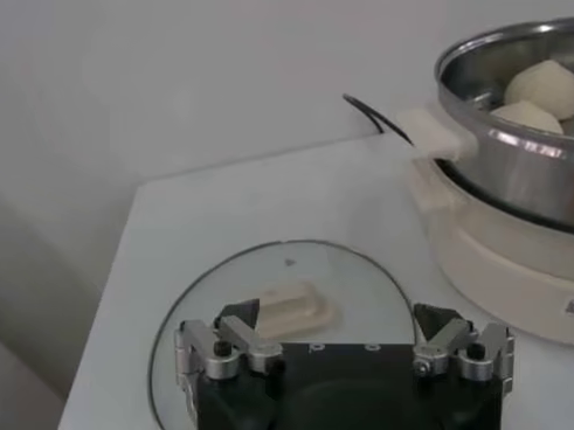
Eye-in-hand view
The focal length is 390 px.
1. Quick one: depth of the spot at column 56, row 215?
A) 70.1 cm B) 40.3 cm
A
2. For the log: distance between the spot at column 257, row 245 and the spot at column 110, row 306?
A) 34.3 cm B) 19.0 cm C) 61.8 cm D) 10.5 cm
B
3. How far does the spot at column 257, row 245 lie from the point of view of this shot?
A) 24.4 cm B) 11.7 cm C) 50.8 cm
C
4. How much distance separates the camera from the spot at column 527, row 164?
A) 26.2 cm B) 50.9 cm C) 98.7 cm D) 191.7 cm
A
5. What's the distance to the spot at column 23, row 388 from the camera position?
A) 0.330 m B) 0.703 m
B
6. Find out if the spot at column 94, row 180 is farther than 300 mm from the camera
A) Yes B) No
A
